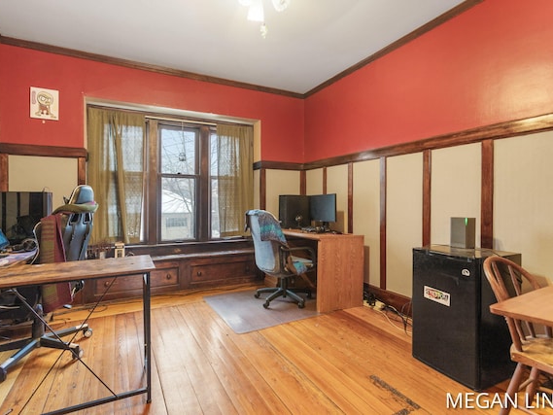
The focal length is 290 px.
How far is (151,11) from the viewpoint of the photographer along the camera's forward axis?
101 inches

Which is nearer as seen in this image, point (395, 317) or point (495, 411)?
point (495, 411)

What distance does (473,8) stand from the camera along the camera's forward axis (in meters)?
2.51

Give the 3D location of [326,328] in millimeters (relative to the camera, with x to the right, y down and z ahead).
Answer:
(469, 1159, 2762)

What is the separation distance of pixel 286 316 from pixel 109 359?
164 cm

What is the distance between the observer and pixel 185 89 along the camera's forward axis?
381 centimetres

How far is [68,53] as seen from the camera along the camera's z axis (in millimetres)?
3170

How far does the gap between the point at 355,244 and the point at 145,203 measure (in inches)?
109

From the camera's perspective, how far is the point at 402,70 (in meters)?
3.14

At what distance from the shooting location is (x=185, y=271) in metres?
3.79

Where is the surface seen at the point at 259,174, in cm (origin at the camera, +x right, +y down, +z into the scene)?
(-27, -51, 439)

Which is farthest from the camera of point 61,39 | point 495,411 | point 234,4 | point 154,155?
point 154,155

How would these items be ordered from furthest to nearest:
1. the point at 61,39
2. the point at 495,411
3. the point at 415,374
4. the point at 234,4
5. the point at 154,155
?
1. the point at 154,155
2. the point at 61,39
3. the point at 234,4
4. the point at 415,374
5. the point at 495,411

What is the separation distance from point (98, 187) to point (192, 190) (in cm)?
122

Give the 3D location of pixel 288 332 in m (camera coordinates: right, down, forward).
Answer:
(0.10, 1.16, 2.66)

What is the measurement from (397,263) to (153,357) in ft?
8.38

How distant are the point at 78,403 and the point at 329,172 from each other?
3555mm

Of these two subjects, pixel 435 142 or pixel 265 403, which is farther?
pixel 435 142

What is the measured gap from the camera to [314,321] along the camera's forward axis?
116 inches

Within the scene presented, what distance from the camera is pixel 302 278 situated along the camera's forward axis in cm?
400

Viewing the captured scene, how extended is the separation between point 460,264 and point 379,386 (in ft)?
3.14

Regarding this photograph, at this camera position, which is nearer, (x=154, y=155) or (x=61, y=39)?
(x=61, y=39)

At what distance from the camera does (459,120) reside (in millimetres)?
2658
